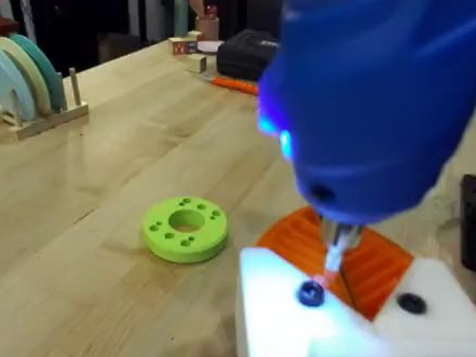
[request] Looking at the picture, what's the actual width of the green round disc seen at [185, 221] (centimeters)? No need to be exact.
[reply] 8 centimeters
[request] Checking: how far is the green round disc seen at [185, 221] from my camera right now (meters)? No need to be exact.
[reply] 0.43 meters
